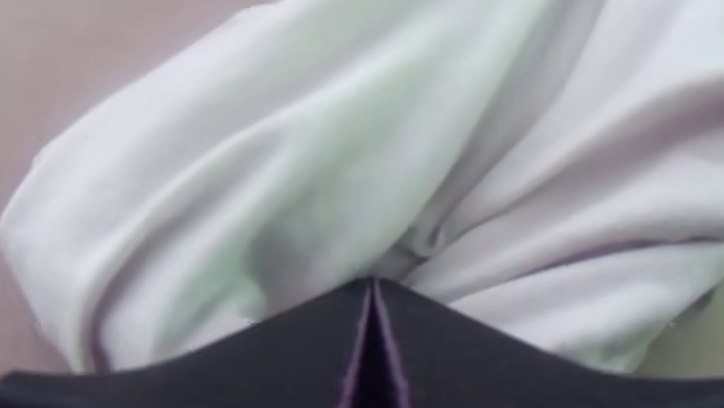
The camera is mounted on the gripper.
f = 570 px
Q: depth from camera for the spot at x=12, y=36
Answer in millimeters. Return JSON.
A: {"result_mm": 131}
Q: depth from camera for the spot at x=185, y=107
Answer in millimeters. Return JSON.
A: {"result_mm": 107}
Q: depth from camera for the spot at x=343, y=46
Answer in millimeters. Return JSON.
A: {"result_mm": 124}
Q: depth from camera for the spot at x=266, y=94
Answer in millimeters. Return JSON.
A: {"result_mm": 113}
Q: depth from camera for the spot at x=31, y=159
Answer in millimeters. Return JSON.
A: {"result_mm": 126}
